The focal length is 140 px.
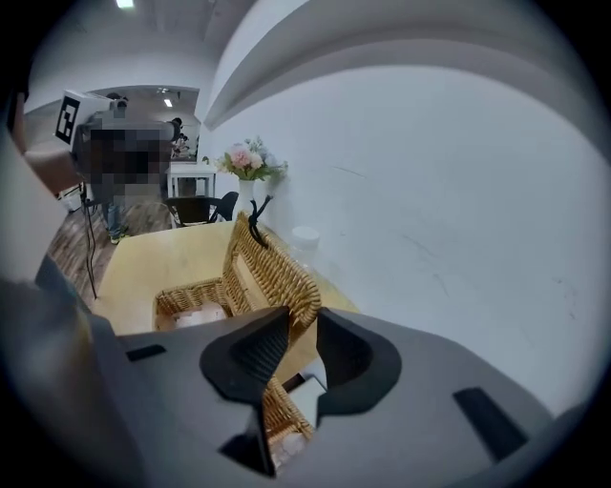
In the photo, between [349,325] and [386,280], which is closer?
[349,325]

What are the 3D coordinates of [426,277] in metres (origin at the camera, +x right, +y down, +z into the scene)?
(0.225, 0.070, 0.219)

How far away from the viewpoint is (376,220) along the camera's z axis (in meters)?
0.281

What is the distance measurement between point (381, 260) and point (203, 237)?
0.556 meters

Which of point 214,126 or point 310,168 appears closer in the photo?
point 310,168

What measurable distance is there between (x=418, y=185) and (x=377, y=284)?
21.9 centimetres

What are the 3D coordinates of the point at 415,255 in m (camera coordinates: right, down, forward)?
(0.206, 0.030, 0.231)

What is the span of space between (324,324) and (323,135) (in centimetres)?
42.6

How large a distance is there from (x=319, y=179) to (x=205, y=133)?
8.518 ft

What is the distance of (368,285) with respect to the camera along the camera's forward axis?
12.39 inches

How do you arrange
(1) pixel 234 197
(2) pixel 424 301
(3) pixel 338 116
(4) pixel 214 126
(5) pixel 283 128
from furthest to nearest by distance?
(4) pixel 214 126 > (1) pixel 234 197 > (5) pixel 283 128 > (3) pixel 338 116 > (2) pixel 424 301

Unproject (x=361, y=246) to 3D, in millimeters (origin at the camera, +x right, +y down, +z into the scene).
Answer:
(127, 14, 316)

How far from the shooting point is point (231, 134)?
0.937m

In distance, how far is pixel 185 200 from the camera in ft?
2.917

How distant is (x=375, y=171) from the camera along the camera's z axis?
0.264 metres

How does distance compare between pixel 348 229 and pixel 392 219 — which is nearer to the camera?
pixel 392 219

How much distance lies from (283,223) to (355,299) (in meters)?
0.356

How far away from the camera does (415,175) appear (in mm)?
209

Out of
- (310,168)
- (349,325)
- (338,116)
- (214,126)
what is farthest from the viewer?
(214,126)

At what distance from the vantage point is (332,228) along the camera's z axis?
37.0 centimetres

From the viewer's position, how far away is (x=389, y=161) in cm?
23.8

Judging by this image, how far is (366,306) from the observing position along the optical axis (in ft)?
1.056

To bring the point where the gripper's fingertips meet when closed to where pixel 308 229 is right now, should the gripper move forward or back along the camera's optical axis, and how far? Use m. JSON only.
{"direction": "forward", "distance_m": 0.233}

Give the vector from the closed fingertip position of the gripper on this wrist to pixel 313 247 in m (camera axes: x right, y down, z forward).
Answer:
(0.024, -0.037, 0.210)

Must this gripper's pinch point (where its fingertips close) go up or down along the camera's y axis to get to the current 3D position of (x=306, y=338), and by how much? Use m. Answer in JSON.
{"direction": "down", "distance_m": 0.147}

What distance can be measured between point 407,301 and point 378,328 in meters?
0.252

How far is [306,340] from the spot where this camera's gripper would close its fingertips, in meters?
0.211
